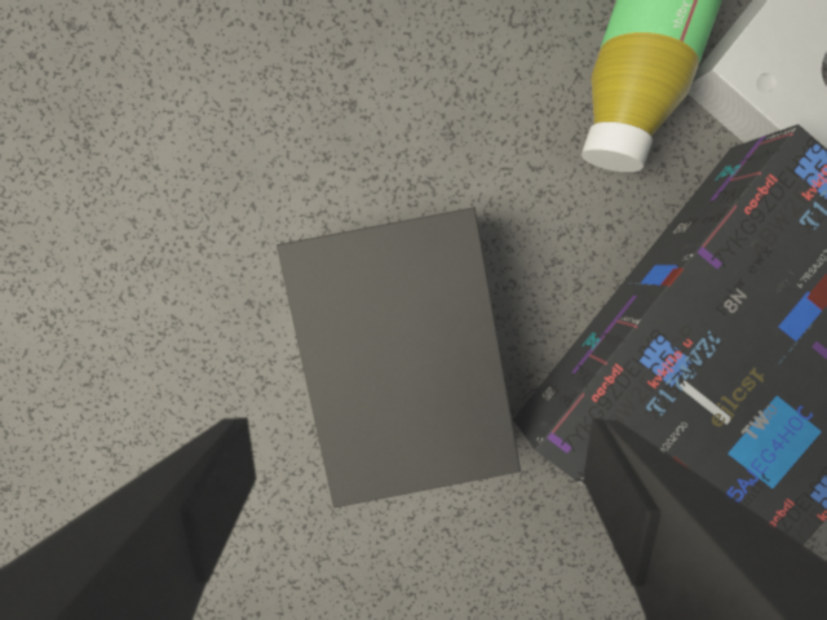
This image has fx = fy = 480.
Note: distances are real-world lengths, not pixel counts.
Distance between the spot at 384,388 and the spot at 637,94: 18.0 centimetres
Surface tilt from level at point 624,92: 40°
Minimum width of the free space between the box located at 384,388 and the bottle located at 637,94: 6.4 centimetres
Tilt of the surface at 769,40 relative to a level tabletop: 0°
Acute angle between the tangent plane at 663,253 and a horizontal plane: 90°
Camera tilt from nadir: 6°
